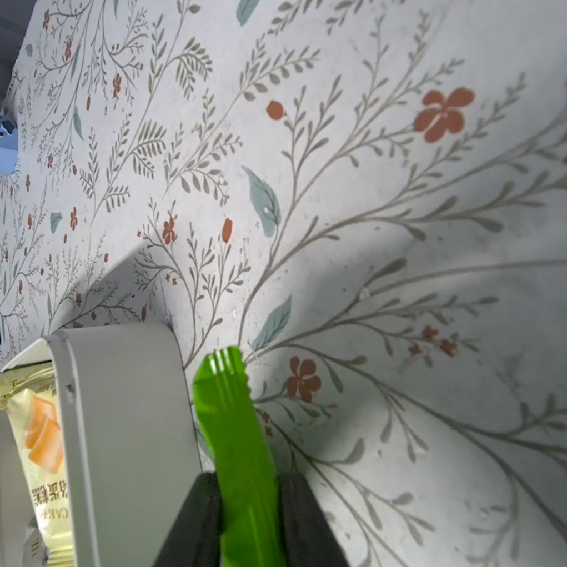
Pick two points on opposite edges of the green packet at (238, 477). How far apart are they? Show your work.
True size ≈ 1.3 cm
Edge pixels: (218, 481), (275, 471)
Size in pixels = √((275 - 218)² + (481 - 471)²) = 58 px
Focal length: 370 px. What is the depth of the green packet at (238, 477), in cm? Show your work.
Depth = focal length · true size / size in pixels = 370 · 1.3 / 58 = 8.3 cm
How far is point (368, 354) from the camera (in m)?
0.120
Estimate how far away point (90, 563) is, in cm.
14.0
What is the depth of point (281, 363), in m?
0.147
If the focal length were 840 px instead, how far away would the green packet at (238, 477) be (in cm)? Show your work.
Depth = focal length · true size / size in pixels = 840 · 1.3 / 58 = 18.8 cm
